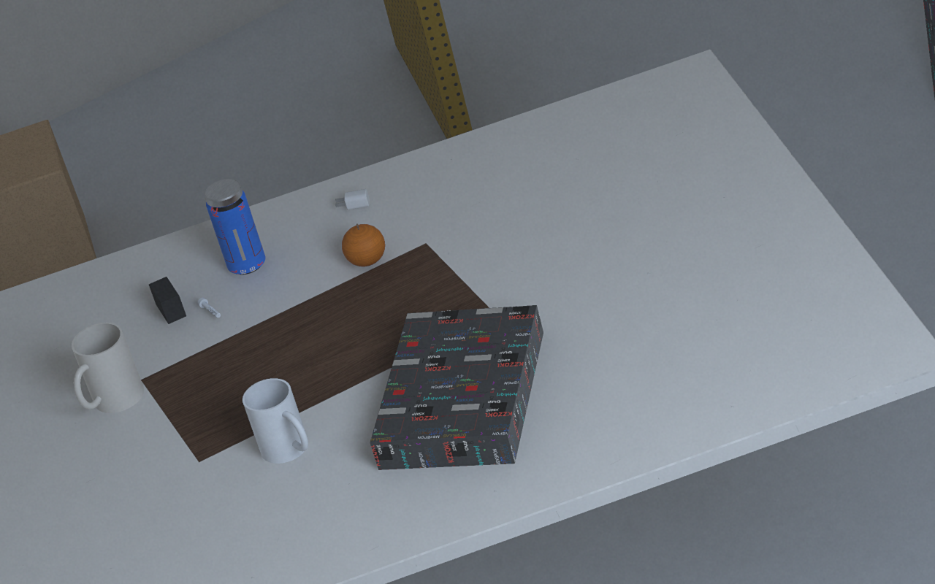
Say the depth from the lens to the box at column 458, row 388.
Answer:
338 cm
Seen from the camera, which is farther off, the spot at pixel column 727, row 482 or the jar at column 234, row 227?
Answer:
the spot at pixel column 727, row 482
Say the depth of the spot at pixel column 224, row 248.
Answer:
377 cm
